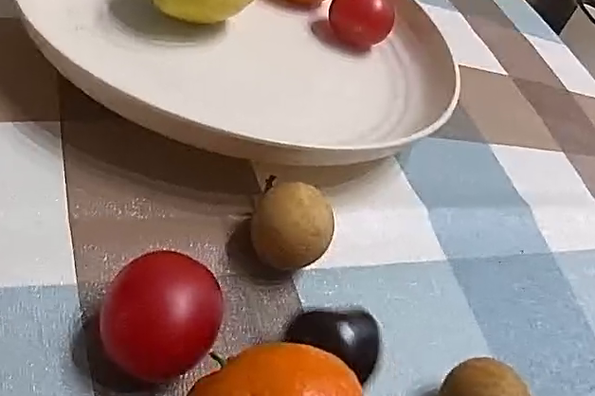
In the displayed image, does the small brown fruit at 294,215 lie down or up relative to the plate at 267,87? down
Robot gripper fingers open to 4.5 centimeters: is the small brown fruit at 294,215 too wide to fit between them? nope
